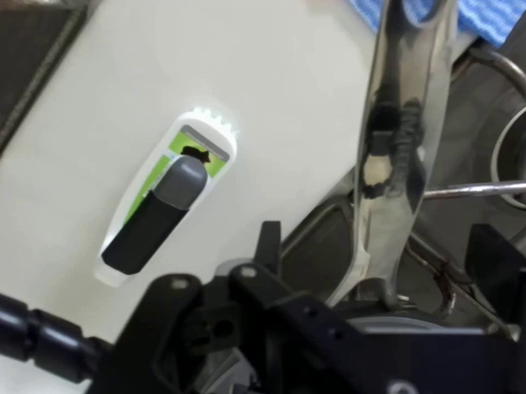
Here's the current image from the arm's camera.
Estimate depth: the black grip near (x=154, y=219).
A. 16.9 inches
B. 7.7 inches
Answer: B. 7.7 inches
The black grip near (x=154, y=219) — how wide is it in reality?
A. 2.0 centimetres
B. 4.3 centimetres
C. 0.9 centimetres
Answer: A. 2.0 centimetres
